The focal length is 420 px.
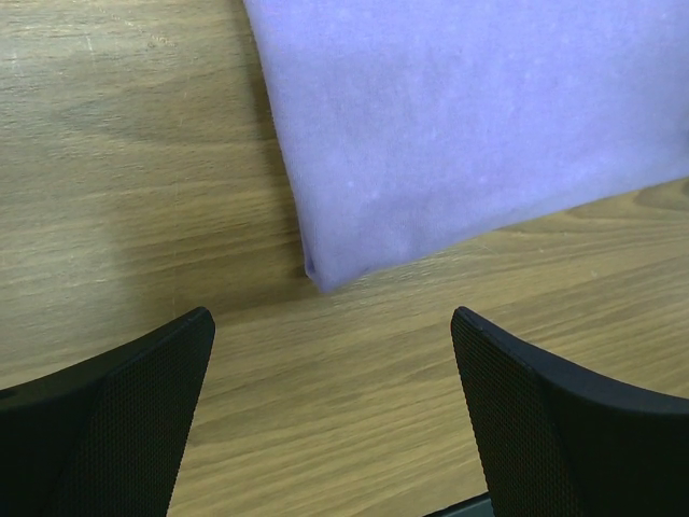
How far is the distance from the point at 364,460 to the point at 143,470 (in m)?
0.151

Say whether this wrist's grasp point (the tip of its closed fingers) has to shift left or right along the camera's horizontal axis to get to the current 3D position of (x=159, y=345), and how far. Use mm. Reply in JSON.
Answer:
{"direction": "left", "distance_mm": 42}

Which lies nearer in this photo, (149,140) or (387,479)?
(149,140)

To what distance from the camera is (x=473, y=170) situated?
16.8 centimetres

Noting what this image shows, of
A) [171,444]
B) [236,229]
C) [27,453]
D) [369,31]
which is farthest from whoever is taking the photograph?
[236,229]

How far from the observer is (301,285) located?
0.179 m

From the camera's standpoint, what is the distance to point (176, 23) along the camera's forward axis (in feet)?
0.433

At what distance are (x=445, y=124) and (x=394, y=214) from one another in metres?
0.039

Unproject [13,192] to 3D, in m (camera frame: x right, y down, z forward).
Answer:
(-0.107, -0.023, 0.134)

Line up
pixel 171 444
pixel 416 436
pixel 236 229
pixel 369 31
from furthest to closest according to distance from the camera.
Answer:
pixel 416 436 > pixel 236 229 > pixel 369 31 > pixel 171 444

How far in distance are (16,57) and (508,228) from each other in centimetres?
19.8

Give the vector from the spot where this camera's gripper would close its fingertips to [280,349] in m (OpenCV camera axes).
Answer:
(-0.023, 0.019, 0.037)

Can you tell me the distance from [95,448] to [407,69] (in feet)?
0.465

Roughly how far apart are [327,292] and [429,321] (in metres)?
0.057

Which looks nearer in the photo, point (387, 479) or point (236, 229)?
point (236, 229)

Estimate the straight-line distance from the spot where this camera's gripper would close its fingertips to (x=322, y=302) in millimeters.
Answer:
36

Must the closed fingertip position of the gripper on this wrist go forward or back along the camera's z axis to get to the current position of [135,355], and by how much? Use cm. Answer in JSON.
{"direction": "back", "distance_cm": 5.1}

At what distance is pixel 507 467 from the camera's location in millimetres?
99

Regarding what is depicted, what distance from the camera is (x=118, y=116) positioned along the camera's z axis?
0.136m

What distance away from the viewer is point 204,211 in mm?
155

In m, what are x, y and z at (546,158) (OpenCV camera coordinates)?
(0.084, -0.044, 0.176)

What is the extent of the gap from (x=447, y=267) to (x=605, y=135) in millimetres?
90

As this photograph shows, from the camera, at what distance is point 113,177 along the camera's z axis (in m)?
0.141

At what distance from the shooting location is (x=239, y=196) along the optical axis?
6.19 inches

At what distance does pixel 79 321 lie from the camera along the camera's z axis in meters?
0.154

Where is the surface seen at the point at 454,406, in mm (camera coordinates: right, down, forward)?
(60, 80, 236)
